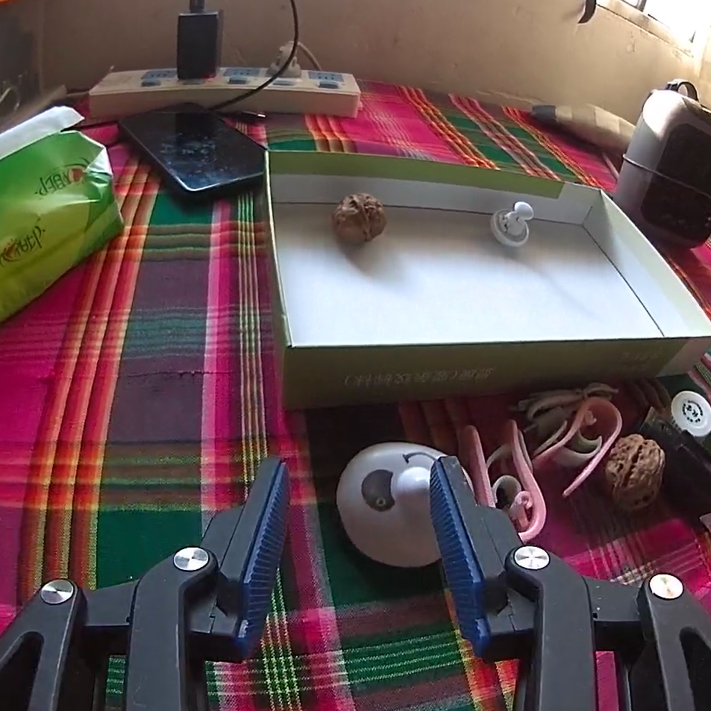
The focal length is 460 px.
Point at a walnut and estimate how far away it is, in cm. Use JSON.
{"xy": [357, 215], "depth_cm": 22.8}
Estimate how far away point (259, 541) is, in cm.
8.4
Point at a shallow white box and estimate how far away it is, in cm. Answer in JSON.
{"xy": [479, 361], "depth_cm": 16.8}
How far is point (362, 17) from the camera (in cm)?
44.8
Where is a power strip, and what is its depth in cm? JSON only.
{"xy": [225, 89], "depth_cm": 34.3}
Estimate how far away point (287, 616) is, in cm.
12.3
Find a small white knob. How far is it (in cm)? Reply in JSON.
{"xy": [512, 225], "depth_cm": 25.9}
